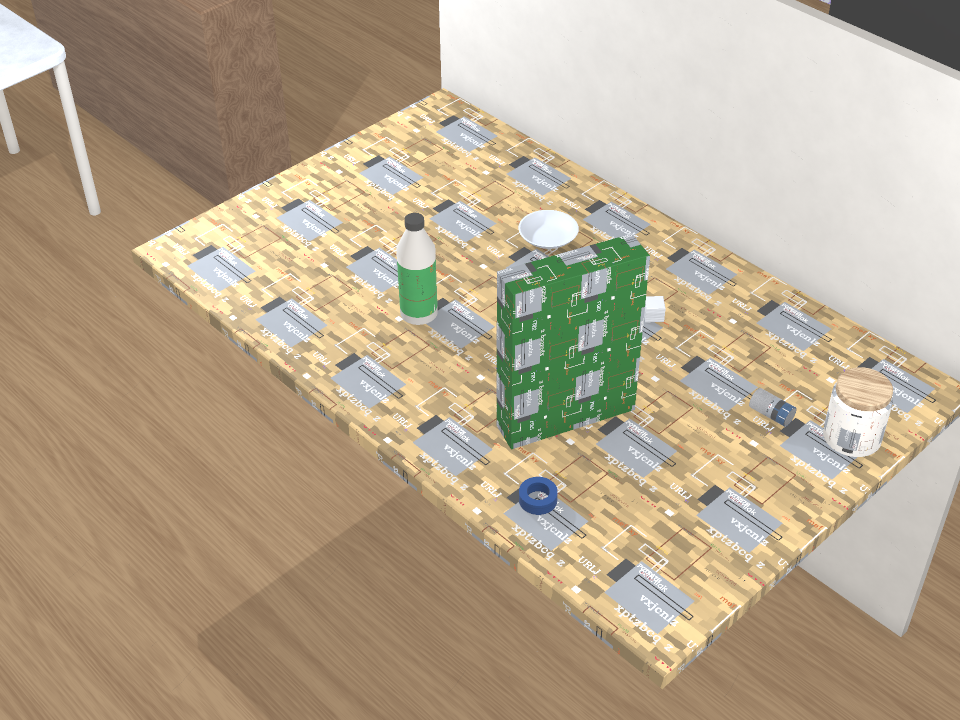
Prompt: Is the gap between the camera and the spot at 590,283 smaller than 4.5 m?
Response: Yes

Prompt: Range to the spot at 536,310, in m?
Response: Around 1.83 m

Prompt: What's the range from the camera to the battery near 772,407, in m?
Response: Around 2.02 m

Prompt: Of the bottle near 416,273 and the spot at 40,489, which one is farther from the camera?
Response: The spot at 40,489

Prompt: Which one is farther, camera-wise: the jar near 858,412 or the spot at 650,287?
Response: The spot at 650,287

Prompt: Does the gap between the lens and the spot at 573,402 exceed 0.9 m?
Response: Yes

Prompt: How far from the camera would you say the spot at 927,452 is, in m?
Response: Around 2.23 m

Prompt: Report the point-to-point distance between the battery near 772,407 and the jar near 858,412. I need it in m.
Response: Around 0.14 m

